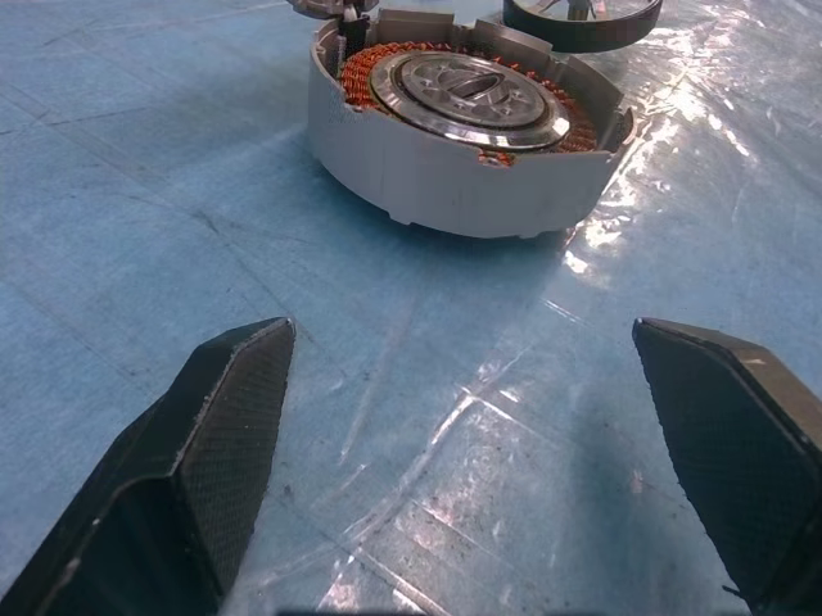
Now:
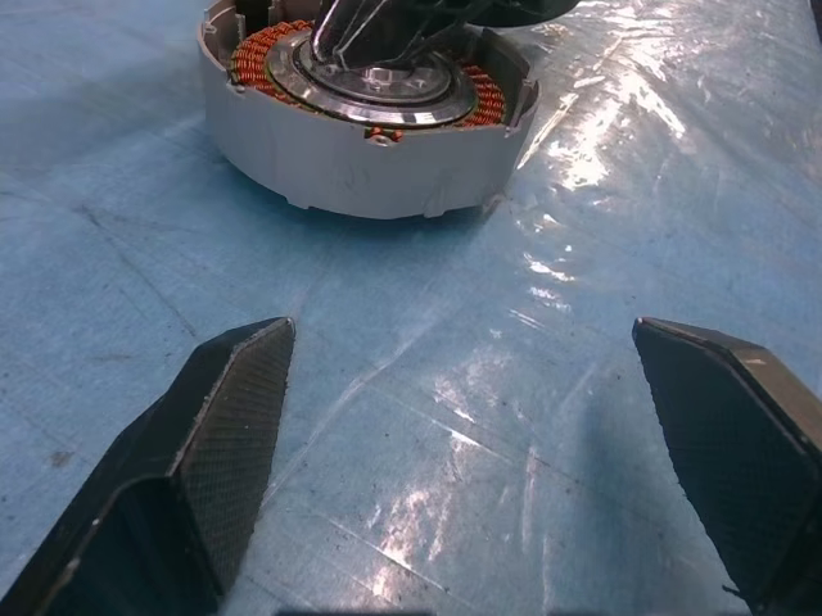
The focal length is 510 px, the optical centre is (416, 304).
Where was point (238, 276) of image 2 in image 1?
[347, 286]
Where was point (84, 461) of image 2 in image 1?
hidden
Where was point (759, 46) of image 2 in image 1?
out of view
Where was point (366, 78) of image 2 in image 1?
[465, 100]
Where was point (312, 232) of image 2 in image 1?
[413, 247]
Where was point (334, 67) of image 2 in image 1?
[435, 89]
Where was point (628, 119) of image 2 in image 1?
[702, 149]
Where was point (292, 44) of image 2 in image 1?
[392, 65]
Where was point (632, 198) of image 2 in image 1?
[712, 227]
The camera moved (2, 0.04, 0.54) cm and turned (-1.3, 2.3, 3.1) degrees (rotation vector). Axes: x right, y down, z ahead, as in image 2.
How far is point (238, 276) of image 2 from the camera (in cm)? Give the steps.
In image 1: (347, 286)
Lens distortion: small
Corrected for the turn = (347, 286) rotated by (1.3, -2.3, -3.1) degrees = (325, 279)
Shift in x = 325 - 238 = 87 px
Pixels from centre = 325 - 416 = -91 px
Depth = (focal length * move right - pixels from centre * move ahead) / shift = (510 * 2 - (-91) * 0.54) / 87 = (1020 - (-49.14)) / 87 = 1069.14 / 87 = 12.3 cm
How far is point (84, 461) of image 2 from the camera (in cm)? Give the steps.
In image 1: hidden, so can't triangulate
Depth ~ 8.7 cm
